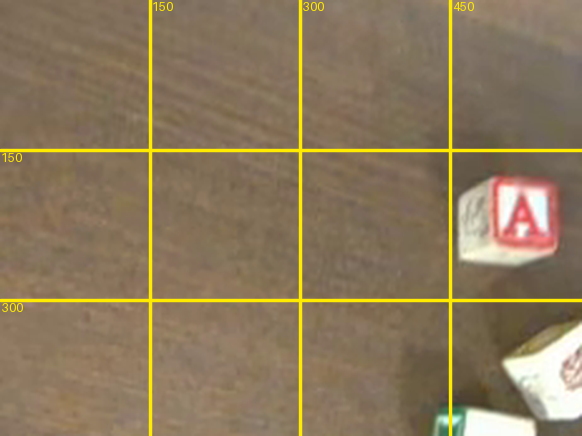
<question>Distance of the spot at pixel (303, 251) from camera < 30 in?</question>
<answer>yes</answer>
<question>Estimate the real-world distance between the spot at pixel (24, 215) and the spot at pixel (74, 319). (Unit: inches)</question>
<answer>around 1.8 in</answer>
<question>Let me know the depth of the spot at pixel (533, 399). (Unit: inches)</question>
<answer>around 14.0 in</answer>
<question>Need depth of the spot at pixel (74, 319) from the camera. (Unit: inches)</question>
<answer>around 12.6 in</answer>
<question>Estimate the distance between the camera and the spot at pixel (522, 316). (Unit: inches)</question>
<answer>around 14.8 in</answer>
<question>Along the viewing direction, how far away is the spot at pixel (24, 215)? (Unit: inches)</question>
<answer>around 12.9 in</answer>
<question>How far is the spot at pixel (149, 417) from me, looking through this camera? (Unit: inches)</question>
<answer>around 12.5 in</answer>
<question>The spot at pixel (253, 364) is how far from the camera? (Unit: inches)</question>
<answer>around 13.2 in</answer>
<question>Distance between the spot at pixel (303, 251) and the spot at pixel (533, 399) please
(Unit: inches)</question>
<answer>around 4.7 in</answer>
